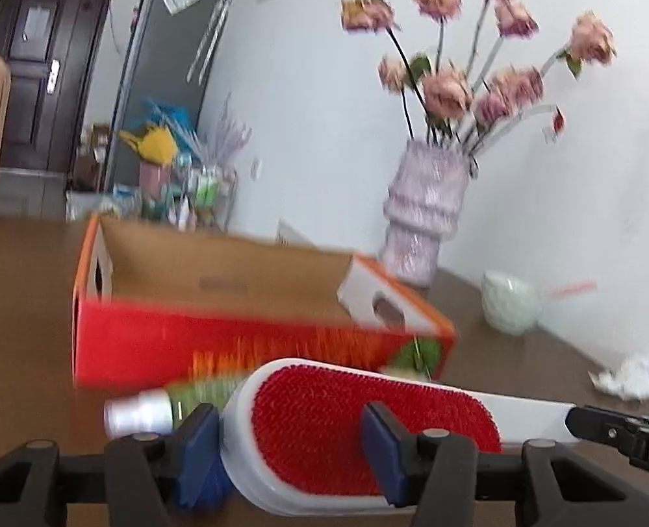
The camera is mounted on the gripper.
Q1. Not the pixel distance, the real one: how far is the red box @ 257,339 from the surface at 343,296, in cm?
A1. 27.0

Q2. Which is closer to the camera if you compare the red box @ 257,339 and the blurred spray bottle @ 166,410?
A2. blurred spray bottle

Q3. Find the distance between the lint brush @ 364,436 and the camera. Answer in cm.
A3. 13.1

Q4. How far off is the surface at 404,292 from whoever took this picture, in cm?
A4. 52.0

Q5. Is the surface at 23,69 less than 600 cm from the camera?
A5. yes

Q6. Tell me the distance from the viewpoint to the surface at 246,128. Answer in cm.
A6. 225.8

